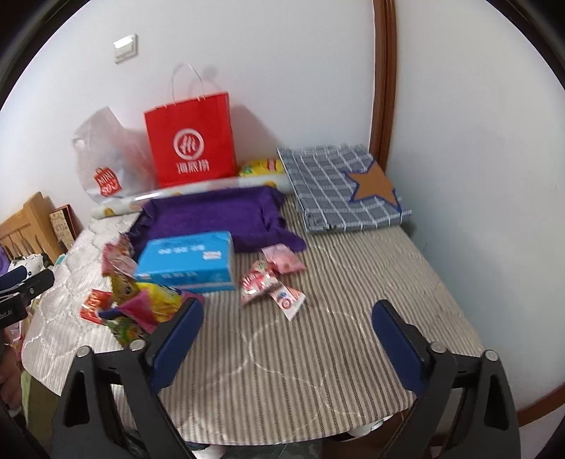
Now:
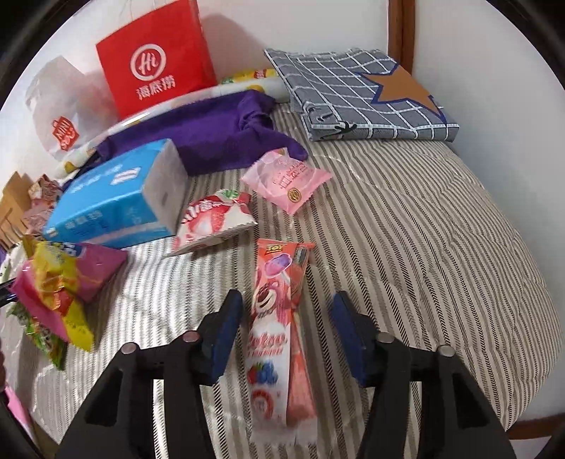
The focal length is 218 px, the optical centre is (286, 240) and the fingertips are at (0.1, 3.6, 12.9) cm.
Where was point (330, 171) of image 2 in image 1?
[318, 257]
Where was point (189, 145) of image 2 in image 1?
[238, 235]
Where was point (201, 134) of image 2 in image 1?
[235, 220]
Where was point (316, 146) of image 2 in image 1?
[311, 238]
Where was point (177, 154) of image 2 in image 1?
[231, 240]
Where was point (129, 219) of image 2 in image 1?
[213, 279]
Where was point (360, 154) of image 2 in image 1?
[337, 244]
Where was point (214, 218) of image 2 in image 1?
[258, 283]
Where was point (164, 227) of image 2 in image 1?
[232, 285]
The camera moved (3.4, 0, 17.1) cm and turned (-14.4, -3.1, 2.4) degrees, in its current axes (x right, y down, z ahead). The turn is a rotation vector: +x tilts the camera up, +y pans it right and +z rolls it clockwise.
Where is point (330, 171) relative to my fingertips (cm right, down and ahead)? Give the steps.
Match in image 1: (318, 257)
Lens distortion: too large to triangulate
Estimated depth ≈ 20.1 cm
Right of the camera ≈ 4.2 cm
Down from the camera ≈ -6.7 cm
From the fingertips = (right, down, depth) − fingertips = (4.2, -6.7, 20.1) − (0.1, 3.6, 12.9) = (4.1, -10.3, 7.2) cm
Would the fingertips close on that exact spot? no
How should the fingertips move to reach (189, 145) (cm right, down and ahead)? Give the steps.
Match in image 1: (238, 235)
Lens distortion: too large to triangulate
Estimated depth ≈ 18.7 cm
Right of the camera ≈ -9.7 cm
Down from the camera ≈ -9.5 cm
From the fingertips = (right, down, depth) − fingertips = (-9.7, -9.5, 18.7) − (0.1, 3.6, 12.9) = (-9.8, -13.1, 5.8) cm
Would the fingertips close on that exact spot? no
